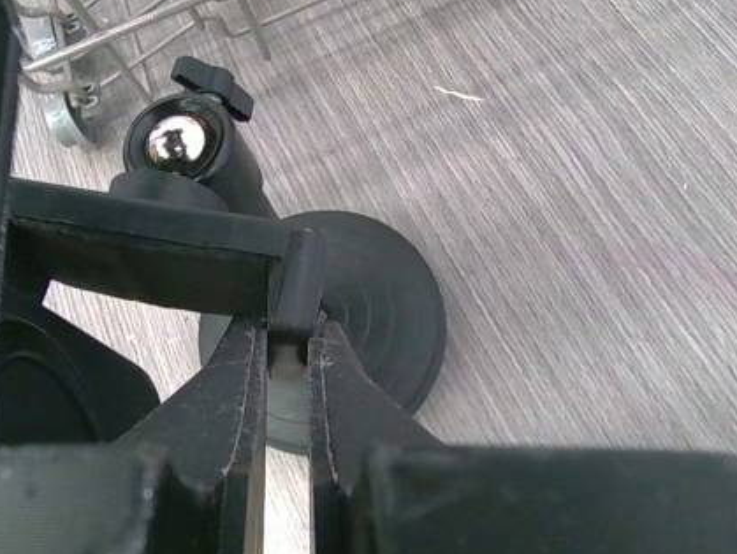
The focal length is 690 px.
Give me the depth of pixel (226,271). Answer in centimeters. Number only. 14.0
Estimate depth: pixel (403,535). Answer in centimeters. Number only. 3.9
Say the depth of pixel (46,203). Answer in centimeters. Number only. 13.5
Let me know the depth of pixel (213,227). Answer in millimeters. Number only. 135
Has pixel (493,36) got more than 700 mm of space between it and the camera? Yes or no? No.
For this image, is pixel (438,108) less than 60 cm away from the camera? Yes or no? Yes.
